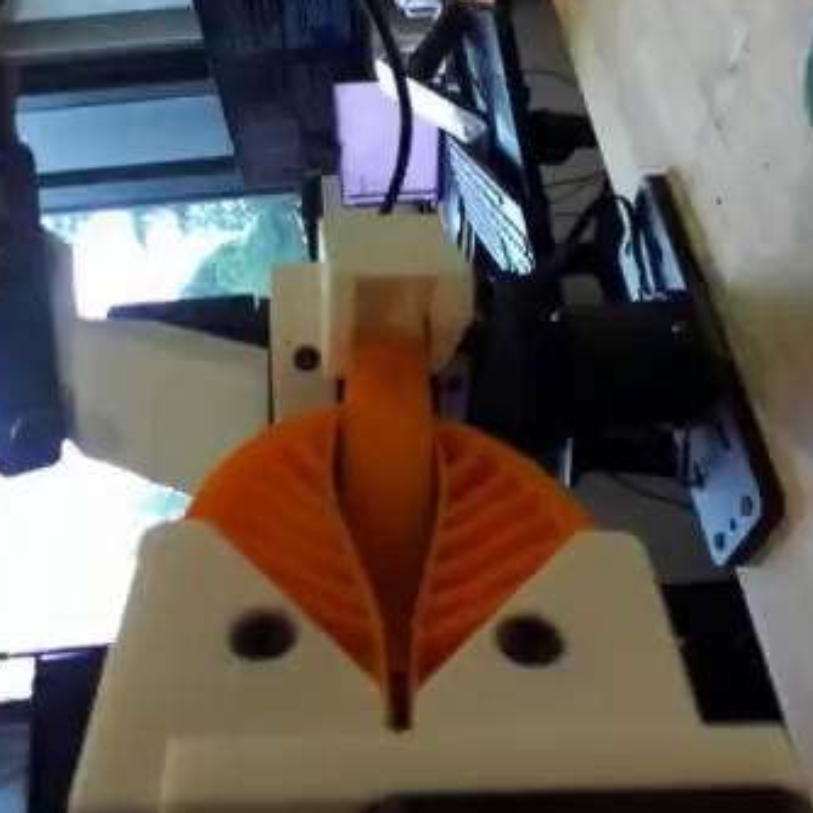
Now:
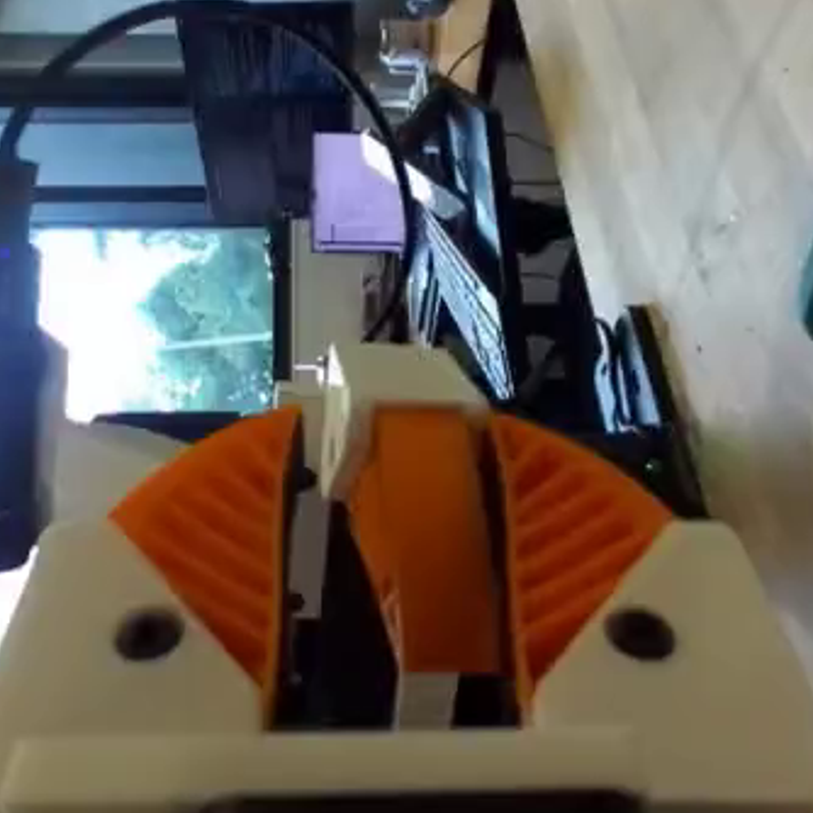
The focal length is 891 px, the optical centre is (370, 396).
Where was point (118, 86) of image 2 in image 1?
[142, 63]
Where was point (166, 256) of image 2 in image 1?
[205, 240]
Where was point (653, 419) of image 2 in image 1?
[677, 284]
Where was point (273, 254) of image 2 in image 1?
[306, 215]
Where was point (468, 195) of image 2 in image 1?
[488, 113]
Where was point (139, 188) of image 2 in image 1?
[169, 163]
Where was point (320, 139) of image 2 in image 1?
[340, 91]
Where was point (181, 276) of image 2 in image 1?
[221, 257]
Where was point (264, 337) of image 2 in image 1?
hidden
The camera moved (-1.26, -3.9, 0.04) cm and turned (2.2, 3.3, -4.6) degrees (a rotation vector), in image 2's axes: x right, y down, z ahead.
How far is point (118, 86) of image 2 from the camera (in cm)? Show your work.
Same point in image 1: (142, 63)
Lens distortion: small
Without the rotation = (142, 63) rotated by (-2.2, -3.3, 4.6) degrees = (116, 77)
Parallax in y = 77 - 86 = -9 px, too small to triangulate
Estimated depth ≈ 361.5 cm
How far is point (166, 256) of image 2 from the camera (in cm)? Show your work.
Same point in image 1: (205, 240)
Lens distortion: small
Without the rotation = (205, 240) rotated by (-2.2, -3.3, 4.6) degrees = (164, 259)
Parallax in y = 259 - 256 = 3 px, too small to triangulate
Estimated depth ≈ 346.3 cm
